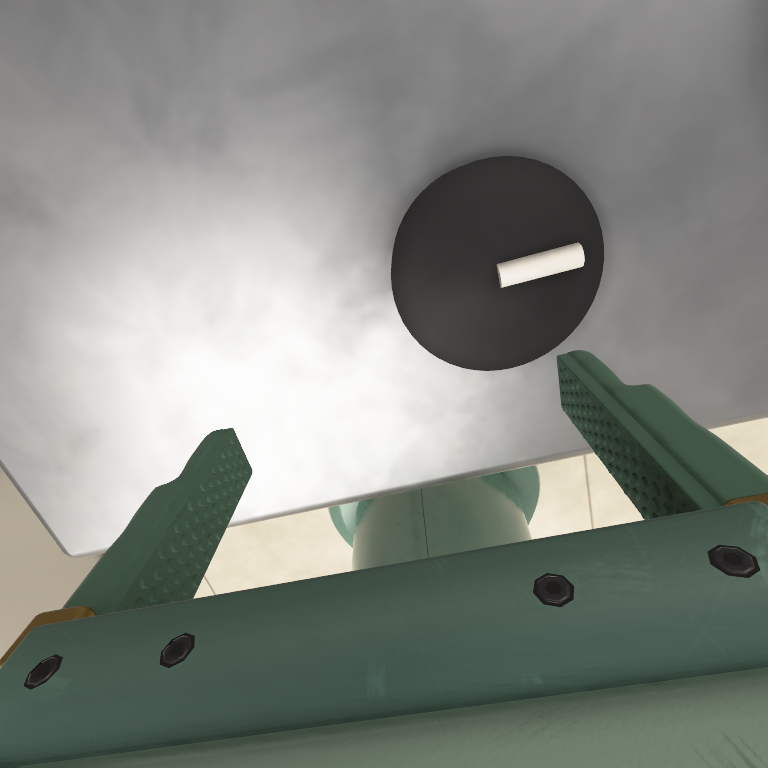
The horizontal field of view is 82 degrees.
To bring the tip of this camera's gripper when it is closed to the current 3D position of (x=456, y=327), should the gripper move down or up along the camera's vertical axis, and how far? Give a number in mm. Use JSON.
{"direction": "up", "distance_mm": 36}

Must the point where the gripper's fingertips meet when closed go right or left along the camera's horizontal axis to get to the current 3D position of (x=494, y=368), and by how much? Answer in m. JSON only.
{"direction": "right", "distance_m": 0.048}

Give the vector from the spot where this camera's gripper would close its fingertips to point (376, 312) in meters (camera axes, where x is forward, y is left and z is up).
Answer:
(0.076, 0.007, 0.048)

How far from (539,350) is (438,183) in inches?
3.32

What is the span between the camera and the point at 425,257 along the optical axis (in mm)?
182

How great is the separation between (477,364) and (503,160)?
84mm

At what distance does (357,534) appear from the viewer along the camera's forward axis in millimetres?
851

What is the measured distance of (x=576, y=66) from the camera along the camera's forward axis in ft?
0.603

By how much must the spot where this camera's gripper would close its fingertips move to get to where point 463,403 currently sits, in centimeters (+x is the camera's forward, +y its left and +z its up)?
(9.6, -4.1, 0.0)

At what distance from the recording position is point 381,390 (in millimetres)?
247

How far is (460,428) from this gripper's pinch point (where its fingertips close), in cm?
11.1

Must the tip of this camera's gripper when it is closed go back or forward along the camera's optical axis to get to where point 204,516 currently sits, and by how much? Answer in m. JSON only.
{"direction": "back", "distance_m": 0.026}

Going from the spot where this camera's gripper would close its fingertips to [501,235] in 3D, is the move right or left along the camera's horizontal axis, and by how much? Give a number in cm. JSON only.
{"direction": "right", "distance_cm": 4.4}

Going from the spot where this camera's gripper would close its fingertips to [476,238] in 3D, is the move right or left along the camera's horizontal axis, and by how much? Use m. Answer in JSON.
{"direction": "right", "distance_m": 0.034}

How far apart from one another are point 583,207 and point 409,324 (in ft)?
0.274

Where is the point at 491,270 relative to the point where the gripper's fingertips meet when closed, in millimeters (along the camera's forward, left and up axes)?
(31, -41, 58)

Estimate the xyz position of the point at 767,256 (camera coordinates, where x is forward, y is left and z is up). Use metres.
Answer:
(0.211, -0.183, 0.061)

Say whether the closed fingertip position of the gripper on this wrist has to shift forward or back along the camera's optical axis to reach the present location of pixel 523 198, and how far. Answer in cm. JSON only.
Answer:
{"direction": "forward", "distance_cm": 1.9}

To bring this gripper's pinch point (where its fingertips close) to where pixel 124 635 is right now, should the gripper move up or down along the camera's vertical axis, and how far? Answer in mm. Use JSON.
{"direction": "down", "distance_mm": 25}

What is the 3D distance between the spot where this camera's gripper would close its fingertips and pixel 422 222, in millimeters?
82
